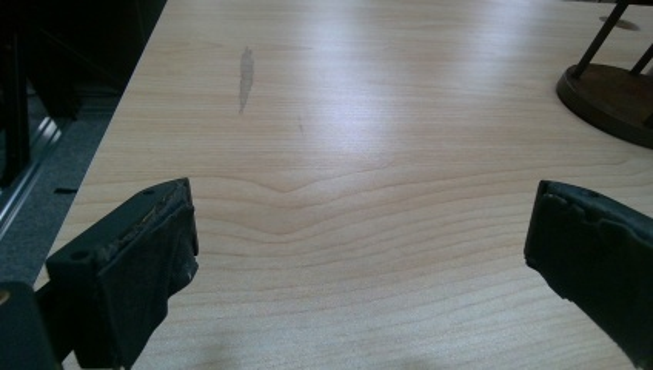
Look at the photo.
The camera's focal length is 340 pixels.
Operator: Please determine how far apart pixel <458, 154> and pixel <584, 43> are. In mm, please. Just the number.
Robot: 294
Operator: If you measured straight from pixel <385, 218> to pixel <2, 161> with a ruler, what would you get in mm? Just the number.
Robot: 1199
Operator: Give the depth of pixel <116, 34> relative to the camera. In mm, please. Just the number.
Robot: 1049
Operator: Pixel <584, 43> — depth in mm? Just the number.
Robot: 362
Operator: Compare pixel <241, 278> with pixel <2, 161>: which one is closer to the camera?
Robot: pixel <241, 278>
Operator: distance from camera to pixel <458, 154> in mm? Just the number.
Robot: 199
